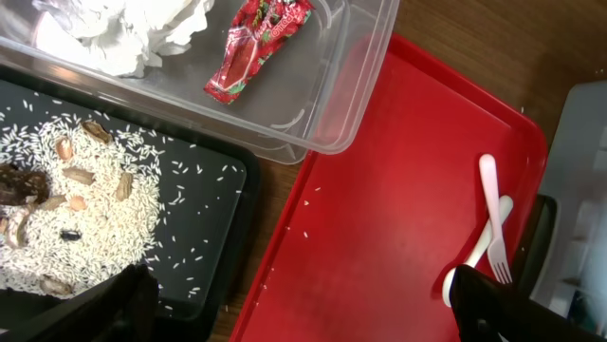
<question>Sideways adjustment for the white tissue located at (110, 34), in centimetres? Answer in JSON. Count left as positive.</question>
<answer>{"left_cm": 16.0}</answer>
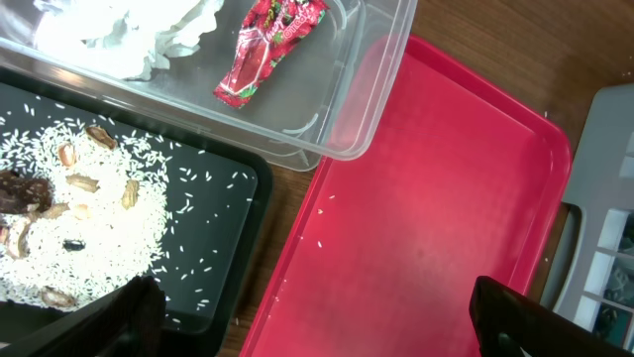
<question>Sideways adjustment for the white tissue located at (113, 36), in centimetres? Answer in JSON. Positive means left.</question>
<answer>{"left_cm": 16.2}</answer>
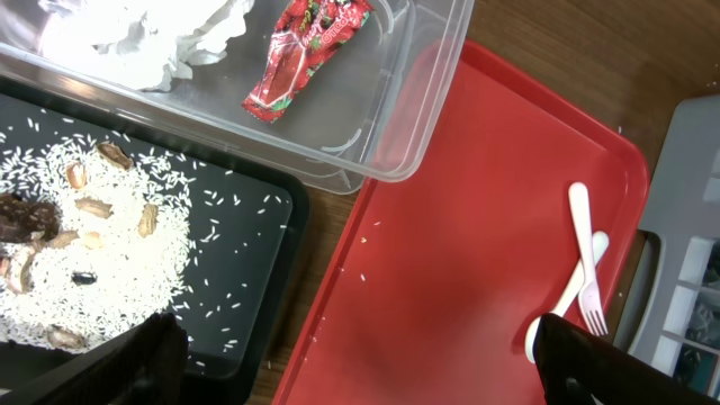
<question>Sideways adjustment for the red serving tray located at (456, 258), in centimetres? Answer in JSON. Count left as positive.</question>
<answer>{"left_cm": -9.1}</answer>
